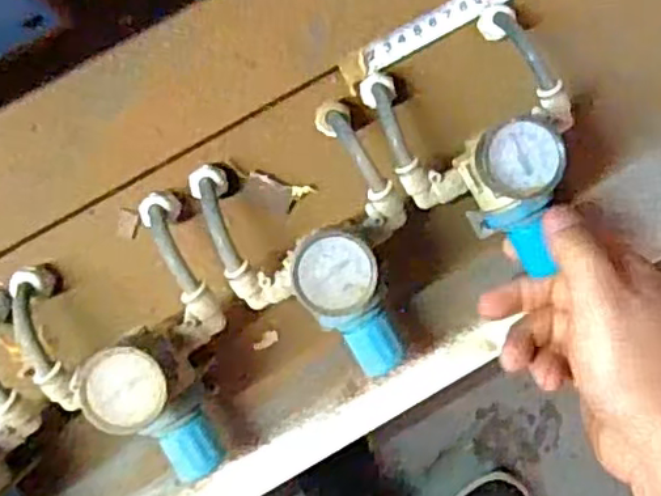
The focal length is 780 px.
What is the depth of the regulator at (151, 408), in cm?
40.1
